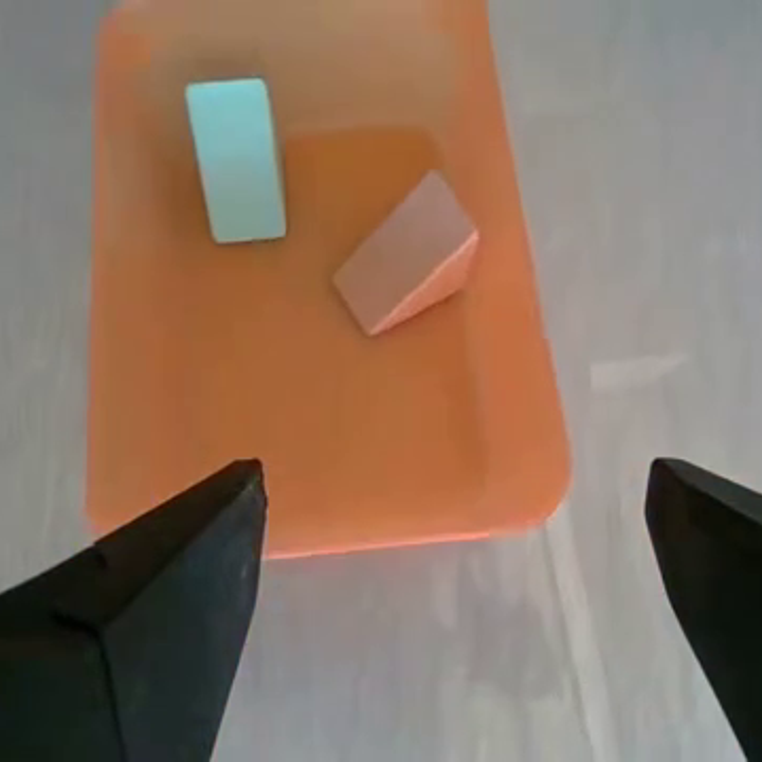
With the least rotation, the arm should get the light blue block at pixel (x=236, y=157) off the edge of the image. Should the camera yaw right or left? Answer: Right
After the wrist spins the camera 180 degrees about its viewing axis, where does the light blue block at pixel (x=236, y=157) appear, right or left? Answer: Right
